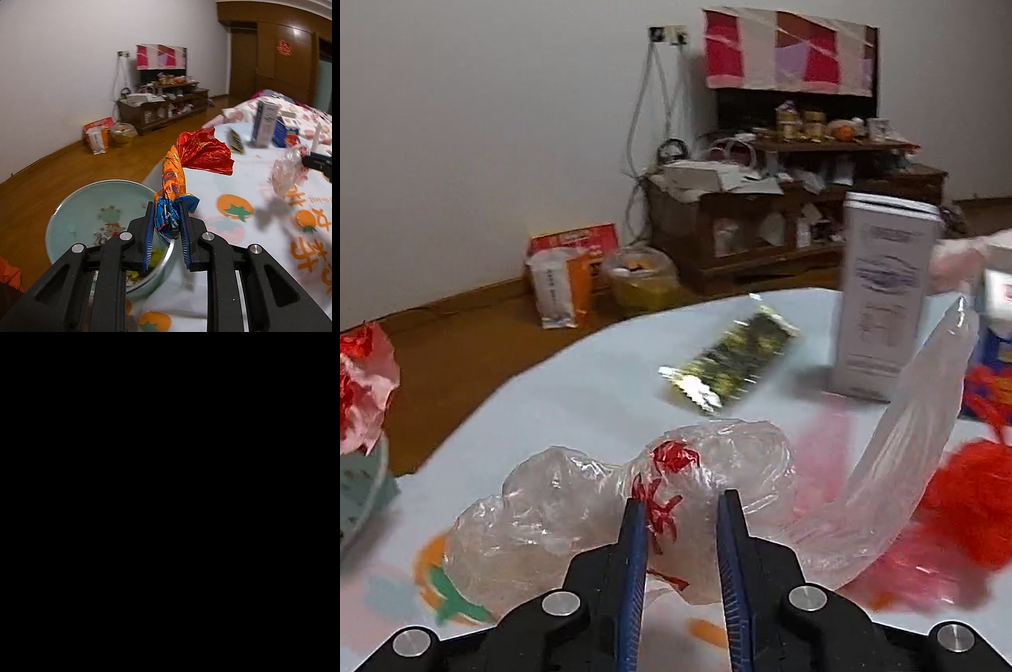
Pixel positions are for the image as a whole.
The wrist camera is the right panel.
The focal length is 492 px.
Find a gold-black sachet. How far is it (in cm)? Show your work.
Location: (734, 359)
Edge pixels: (718, 340), (753, 386)
Size in pixels = sqrt((753 - 718)^2 + (386 - 340)^2) = 58 px
Actual size ≈ 4.1 cm
Depth = focal length * actual size / size in pixels = 492 * 4.1 / 58 = 34.8 cm
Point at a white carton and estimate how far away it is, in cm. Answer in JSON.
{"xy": [885, 296], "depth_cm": 27.4}
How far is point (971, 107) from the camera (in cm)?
250.2
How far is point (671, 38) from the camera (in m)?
1.685
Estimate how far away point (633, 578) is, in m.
0.087
